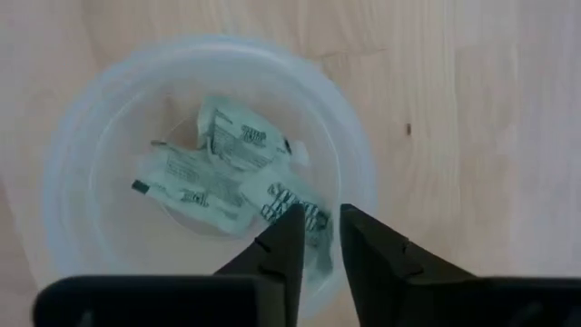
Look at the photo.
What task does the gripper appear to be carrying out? Picking up or placing small packets
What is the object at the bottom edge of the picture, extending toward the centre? A black two-fingered gripper
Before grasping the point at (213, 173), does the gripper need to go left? yes
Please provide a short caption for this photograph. Gripper above small packets in a translucent bowl
